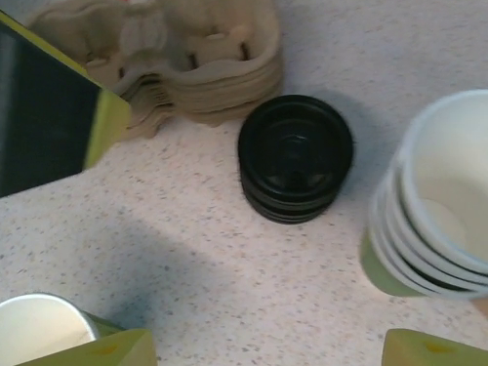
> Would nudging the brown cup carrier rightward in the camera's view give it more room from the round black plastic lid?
no
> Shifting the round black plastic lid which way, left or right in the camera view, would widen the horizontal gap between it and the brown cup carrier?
right
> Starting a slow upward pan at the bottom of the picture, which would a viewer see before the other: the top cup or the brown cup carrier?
the top cup
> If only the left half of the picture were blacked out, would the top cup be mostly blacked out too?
no
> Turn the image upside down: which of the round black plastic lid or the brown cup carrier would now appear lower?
the brown cup carrier
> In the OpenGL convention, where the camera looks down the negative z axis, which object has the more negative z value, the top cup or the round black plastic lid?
the round black plastic lid
